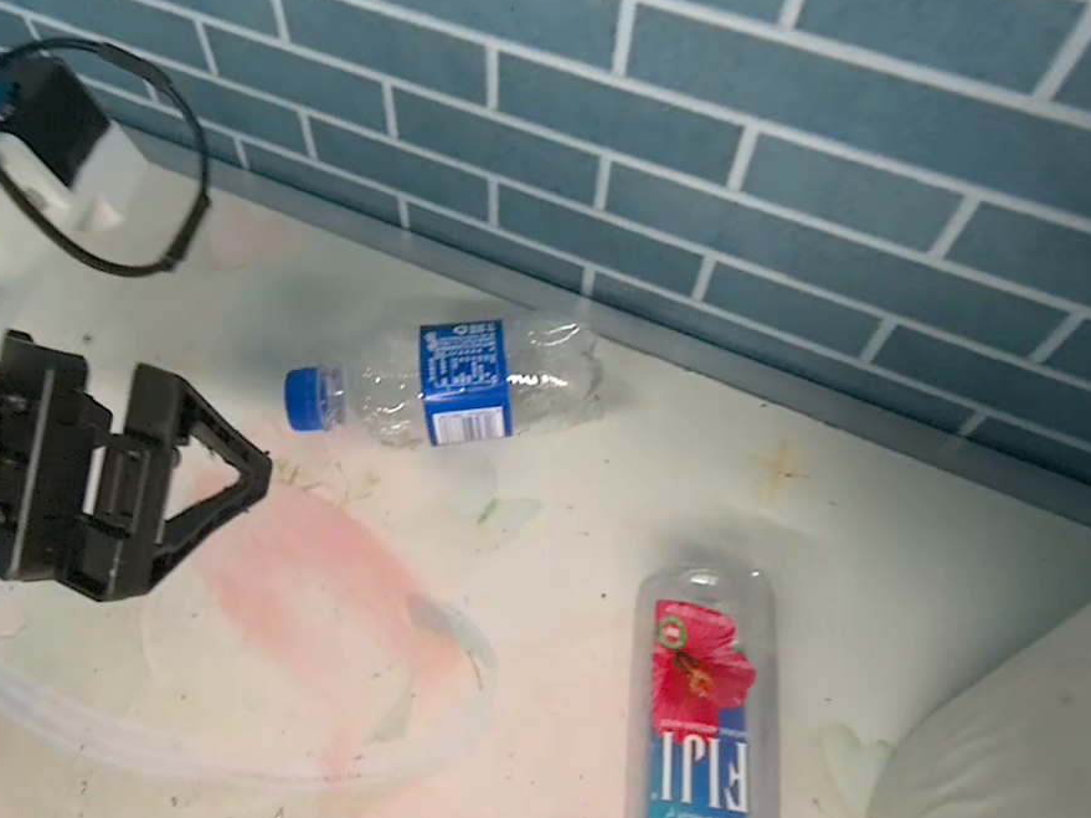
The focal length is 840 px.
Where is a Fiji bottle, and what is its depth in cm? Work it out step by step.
Position in the image: (696, 775)
Edges: (634, 798), (776, 798)
Size in pixels = 776 - 634 = 142 px
Actual size ≈ 5.6 cm
Distance from the camera = focal length × actual size / size in pixels = 840 × 5.6 / 142 = 33.1 cm
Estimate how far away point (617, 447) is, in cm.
44.4
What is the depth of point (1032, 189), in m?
0.334
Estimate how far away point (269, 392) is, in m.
0.469
